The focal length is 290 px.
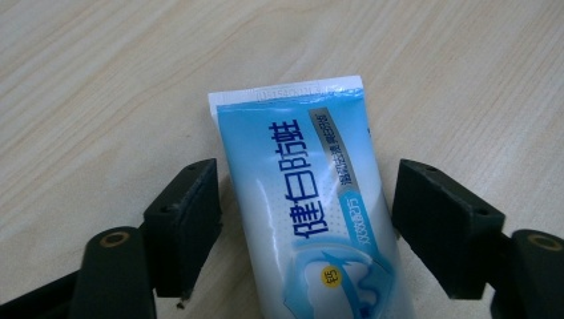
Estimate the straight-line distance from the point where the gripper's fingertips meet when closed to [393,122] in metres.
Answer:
0.041

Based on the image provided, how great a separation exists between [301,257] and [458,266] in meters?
0.039

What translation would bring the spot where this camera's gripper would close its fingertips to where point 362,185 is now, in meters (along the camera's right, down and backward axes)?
(0.016, 0.001, 0.022)

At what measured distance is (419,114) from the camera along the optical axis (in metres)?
0.116

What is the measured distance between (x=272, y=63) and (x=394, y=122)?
2.20 inches

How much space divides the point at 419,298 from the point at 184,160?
9.9 centimetres

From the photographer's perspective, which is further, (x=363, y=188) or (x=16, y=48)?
(x=16, y=48)

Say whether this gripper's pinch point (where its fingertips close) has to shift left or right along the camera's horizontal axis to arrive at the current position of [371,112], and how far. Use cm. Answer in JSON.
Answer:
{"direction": "right", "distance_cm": 2.6}

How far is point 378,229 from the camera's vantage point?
0.287 ft

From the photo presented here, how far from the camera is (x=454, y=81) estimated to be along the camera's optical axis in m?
0.120

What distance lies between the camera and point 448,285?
69mm

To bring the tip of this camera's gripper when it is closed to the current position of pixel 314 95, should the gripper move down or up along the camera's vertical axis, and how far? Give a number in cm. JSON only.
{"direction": "up", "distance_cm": 3.1}

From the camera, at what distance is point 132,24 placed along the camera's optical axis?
0.126 m

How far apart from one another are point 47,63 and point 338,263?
0.141 metres

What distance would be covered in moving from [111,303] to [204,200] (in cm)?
3.4

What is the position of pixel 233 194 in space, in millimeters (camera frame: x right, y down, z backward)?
(-18, 13, -109)

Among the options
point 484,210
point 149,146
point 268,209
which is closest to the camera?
point 484,210

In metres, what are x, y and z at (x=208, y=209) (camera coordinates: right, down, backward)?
(-0.021, 0.014, -0.080)

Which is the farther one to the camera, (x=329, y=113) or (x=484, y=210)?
(x=329, y=113)

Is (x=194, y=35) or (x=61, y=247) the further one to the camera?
(x=194, y=35)

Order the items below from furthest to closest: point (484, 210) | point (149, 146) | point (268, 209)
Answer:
point (149, 146)
point (268, 209)
point (484, 210)

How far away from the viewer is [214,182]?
0.282 ft

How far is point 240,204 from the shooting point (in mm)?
87

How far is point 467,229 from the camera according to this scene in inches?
2.51

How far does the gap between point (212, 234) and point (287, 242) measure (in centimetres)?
2.2

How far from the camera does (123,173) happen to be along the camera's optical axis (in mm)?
110

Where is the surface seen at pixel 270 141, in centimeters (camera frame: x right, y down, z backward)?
(-0.4, -0.6, -9.6)
